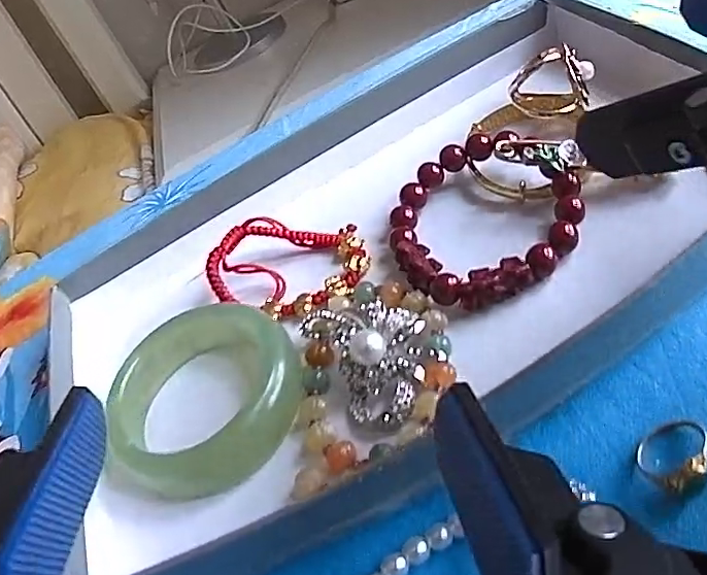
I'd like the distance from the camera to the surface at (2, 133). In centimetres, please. Somewhere near 88.7 centimetres.
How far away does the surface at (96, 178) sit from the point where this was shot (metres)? It's roughly 0.778 metres from the lens.
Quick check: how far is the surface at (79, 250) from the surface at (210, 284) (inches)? Just about 5.7 inches.
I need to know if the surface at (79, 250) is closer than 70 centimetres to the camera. Yes.
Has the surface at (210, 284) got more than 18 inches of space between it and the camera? No.
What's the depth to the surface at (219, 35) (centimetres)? Close to 89.8 centimetres.
